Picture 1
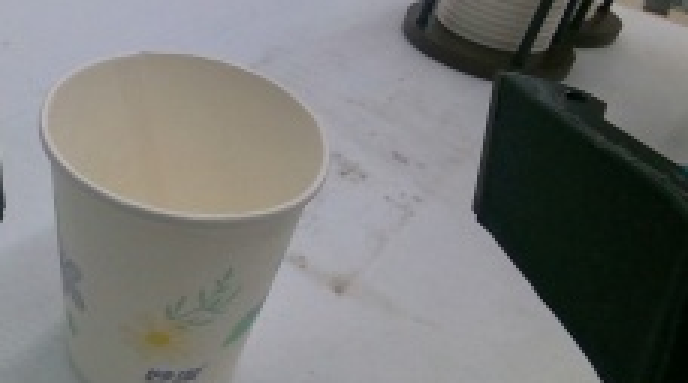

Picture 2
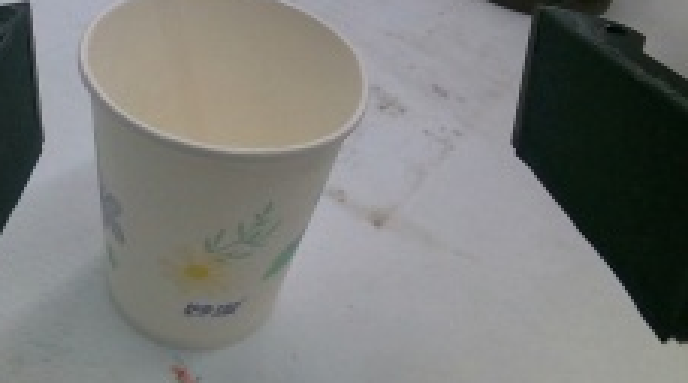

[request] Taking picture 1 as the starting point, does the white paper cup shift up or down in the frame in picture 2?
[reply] up
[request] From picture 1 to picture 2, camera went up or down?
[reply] down
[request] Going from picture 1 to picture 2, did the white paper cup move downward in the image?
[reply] no
